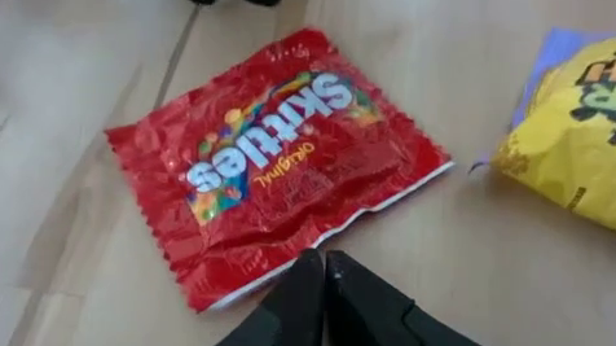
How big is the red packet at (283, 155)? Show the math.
Real size: about 8.3 cm
Edge pixels: (151, 225), (387, 100)
Size in pixels = sqrt((387 - 151)^2 + (225 - 100)^2) = 267 px
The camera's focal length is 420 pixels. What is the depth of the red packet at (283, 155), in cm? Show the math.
Distance from the camera = focal length * real size / size in pixels = 420 * 8.3 / 267 = 13.1 cm
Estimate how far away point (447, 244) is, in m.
0.11
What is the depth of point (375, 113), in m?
0.13
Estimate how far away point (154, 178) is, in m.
0.13
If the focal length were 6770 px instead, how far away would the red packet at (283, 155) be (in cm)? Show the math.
Distance from the camera = focal length * real size / size in pixels = 6770 * 8.3 / 267 = 210.5 cm
